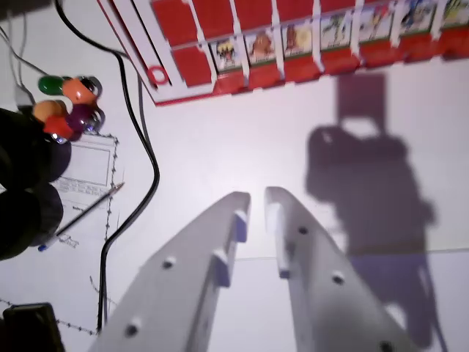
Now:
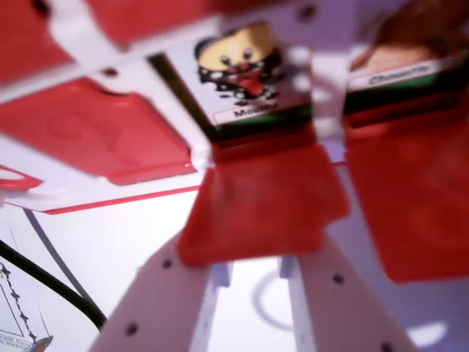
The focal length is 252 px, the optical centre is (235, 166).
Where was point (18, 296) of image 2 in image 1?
[116, 157]
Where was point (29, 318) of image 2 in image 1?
[116, 171]
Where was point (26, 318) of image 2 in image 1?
[115, 171]
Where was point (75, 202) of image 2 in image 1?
[170, 97]
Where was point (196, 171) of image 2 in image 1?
[213, 84]
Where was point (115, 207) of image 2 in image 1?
[179, 109]
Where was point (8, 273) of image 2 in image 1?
[118, 143]
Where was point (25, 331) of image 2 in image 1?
[109, 181]
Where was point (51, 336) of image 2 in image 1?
[123, 183]
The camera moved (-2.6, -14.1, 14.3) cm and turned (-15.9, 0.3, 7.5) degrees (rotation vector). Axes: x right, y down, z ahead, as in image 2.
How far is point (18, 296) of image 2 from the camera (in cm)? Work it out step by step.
Match in image 1: (116, 157)
Lens distortion: small
Corrected for the turn = (116, 157) rotated by (15.9, -0.3, -7.5) degrees = (105, 101)
Disparity in y = 101 - 296 = -195 px
Pixels from centre = 101 - 166 = -65 px
Depth = (focal length * move down - pixels from centre * move ahead) / disparity = (252 * (-14.1) - (-65) * 14.3) / (-195) = (-3553.2 - (-929.5)) / (-195) = -2623.7 / (-195) = 13.5 cm
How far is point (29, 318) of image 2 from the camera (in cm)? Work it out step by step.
Match in image 1: (116, 171)
Lens distortion: small
Corrected for the turn = (116, 171) rotated by (15.9, -0.3, -7.5) degrees = (108, 116)
Disparity in y = 116 - 318 = -202 px
Pixels from centre = 116 - 166 = -50 px
Depth = (focal length * move down - pixels from centre * move ahead) / disparity = (252 * (-14.1) - (-50) * 14.3) / (-202) = (-3553.2 - (-715)) / (-202) = -2838.2 / (-202) = 14.1 cm
